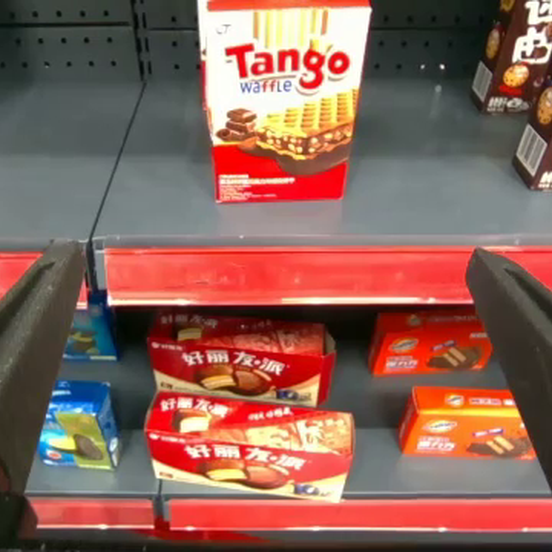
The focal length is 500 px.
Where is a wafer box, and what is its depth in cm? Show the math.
Position in the image: (282, 100)
Opposite edges: (204, 101), (358, 101)
Apparent size = 358 − 204 = 154 px
True size ≈ 9.8 cm
Depth = focal length × true size ÷ apparent size = 500 × 9.8 ÷ 154 = 31.8 cm
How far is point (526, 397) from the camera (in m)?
0.099
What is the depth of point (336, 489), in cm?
56.1
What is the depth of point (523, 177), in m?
0.382
